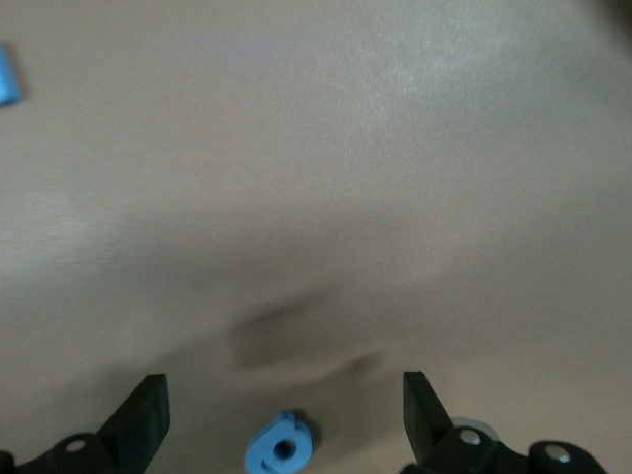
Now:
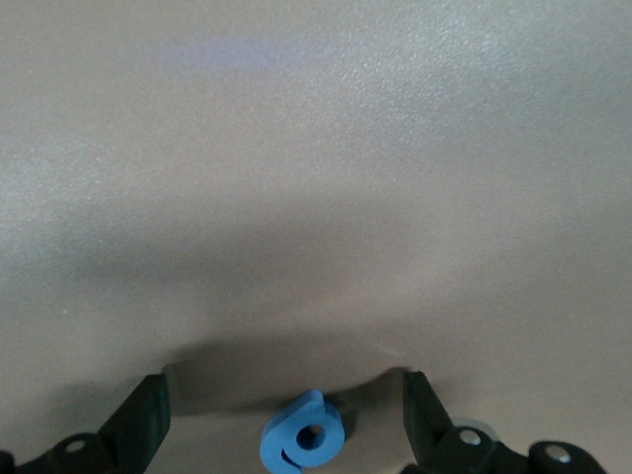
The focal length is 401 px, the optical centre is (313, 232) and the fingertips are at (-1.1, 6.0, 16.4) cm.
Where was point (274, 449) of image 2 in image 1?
[255, 460]
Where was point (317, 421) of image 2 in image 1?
[289, 437]
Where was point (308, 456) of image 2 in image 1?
[283, 465]
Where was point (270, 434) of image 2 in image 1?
[252, 448]
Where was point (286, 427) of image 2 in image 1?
[264, 442]
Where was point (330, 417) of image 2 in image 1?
[300, 433]
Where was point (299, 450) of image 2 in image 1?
[276, 461]
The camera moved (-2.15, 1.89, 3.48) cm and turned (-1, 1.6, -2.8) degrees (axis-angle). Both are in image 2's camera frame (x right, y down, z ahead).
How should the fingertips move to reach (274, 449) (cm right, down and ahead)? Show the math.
In image 1: (255, 460)
Lens distortion: small
With the camera's turn undone = (255, 460) rotated by (1, -1.6, 2.8) degrees = (233, 449)
Shift in x = 233 - 274 = -41 px
Pixels from centre = 233 - 313 = -80 px
Depth = (focal length * move right - pixels from centre * move ahead) / shift = (401 * (-2.15) - (-80) * 3.48) / (-41) = (-862.15 - (-278.4)) / (-41) = -583.75 / (-41) = 14.2 cm
Right of the camera = (x - centre x) * depth / focal length = (274 - 313) * 14.2 / 401 = -1.4 cm
Down from the camera = (y - centre y) * depth / focal length = (449 - 232) * 14.2 / 401 = 7.7 cm
From the fingertips = (right, down, depth) - fingertips = (-1.4, 7.7, 14.2) - (-1.1, 6.0, 16.4) = (-0.3, 1.7, -2.2) cm
Between the fingers? maybe
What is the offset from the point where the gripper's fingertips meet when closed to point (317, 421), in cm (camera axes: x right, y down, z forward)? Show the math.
In image 1: (289, 437)
Lens distortion: small
With the camera's turn undone = (289, 437) rotated by (1, -1.6, 2.8) degrees = (268, 427)
Shift in x = 268 - 317 = -49 px
Pixels from centre = 268 - 313 = -45 px
Depth = (focal length * move right - pixels from centre * move ahead) / shift = (401 * (-2.15) - (-45) * 3.48) / (-49) = (-862.15 - (-156.6)) / (-49) = -705.55 / (-49) = 14.4 cm
Right of the camera = (x - centre x) * depth / focal length = (317 - 313) * 14.4 / 401 = 0.1 cm
Down from the camera = (y - centre y) * depth / focal length = (421 - 232) * 14.4 / 401 = 6.8 cm
From the fingertips = (right, down, depth) - fingertips = (0.1, 6.8, 14.4) - (-1.1, 6.0, 16.4) = (1.2, 0.8, -2.0) cm
Between the fingers? yes
